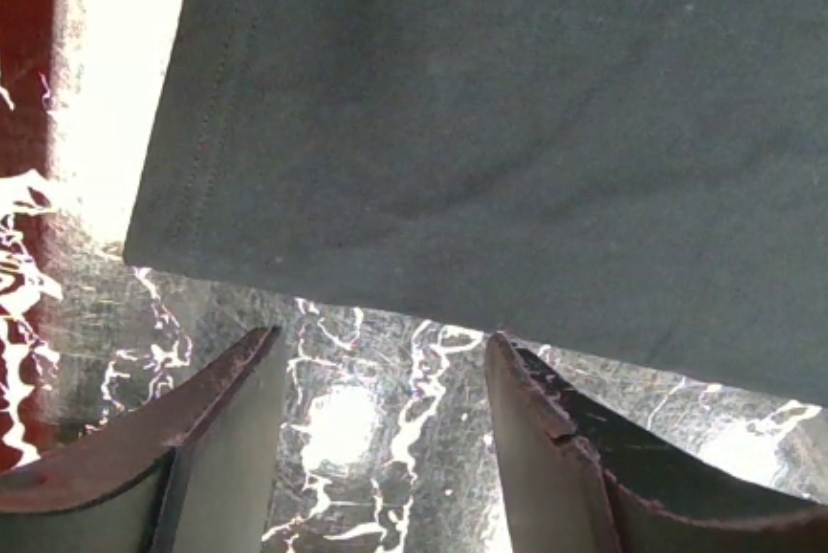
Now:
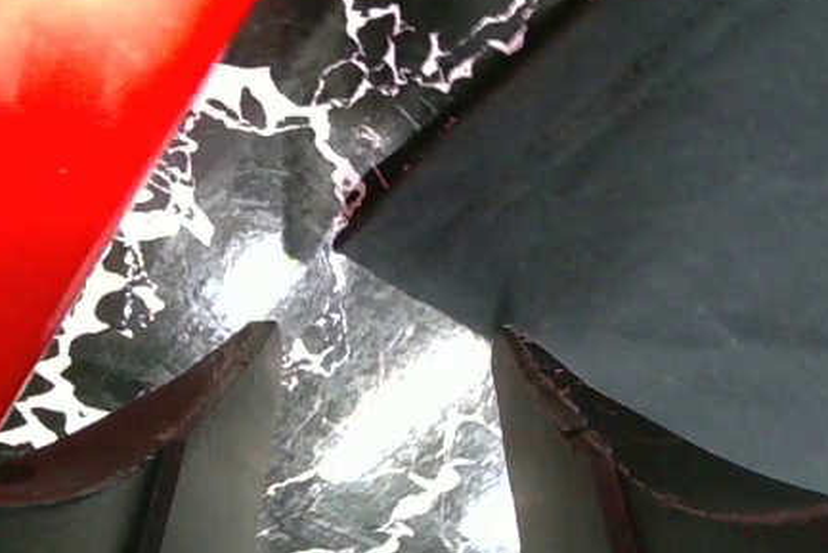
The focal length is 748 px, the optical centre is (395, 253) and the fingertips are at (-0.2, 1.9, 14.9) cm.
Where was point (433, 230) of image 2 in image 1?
[169, 225]
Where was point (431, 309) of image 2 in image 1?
[215, 283]
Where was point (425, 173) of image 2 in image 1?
[146, 193]
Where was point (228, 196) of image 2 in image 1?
[55, 258]
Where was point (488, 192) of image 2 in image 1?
[190, 190]
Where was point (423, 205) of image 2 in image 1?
[156, 213]
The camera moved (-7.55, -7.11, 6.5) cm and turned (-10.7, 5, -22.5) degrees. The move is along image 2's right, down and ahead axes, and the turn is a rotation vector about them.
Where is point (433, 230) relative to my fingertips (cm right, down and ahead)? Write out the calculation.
Same point in image 1: (169, 225)
Lens distortion: small
Corrected for the turn = (169, 225) rotated by (10.7, -5, 22.5) degrees = (146, -22)
Parallax in x = 146 - 433 = -287 px
Pixels from centre = 146 - 395 = -249 px
Depth = (focal length * move right - pixels from centre * move ahead) / parallax = (748 * (-7.55) - (-249) * 6.5) / (-287) = (-5647.4 - (-1618.5)) / (-287) = -4028.9 / (-287) = 14.0 cm
Right of the camera = (x - centre x) * depth / focal length = (433 - 395) * 14.0 / 748 = 0.7 cm
Down from the camera = (y - centre y) * depth / focal length = (230 - 253) * 14.0 / 748 = -0.4 cm
Offset = (right, down, depth) - fingertips = (0.7, -0.4, 14.0) - (-0.2, 1.9, 14.9) = (0.9, -2.3, -0.9) cm
Between the fingers? no
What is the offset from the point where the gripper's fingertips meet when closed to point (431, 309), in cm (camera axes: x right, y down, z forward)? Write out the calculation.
Same point in image 1: (215, 283)
Lens distortion: small
Corrected for the turn = (215, 283) rotated by (10.7, -5, 22.5) degrees = (172, 57)
Parallax in x = 172 - 431 = -259 px
Pixels from centre = 172 - 395 = -223 px
Depth = (focal length * move right - pixels from centre * move ahead) / parallax = (748 * (-7.55) - (-223) * 6.5) / (-259) = (-5647.4 - (-1449.5)) / (-259) = -4197.9 / (-259) = 16.2 cm
Right of the camera = (x - centre x) * depth / focal length = (431 - 395) * 16.2 / 748 = 0.8 cm
Down from the camera = (y - centre y) * depth / focal length = (309 - 253) * 16.2 / 748 = 1.2 cm
Offset = (right, down, depth) - fingertips = (0.8, 1.2, 16.2) - (-0.2, 1.9, 14.9) = (1.0, -0.7, 1.3) cm
Between the fingers? maybe
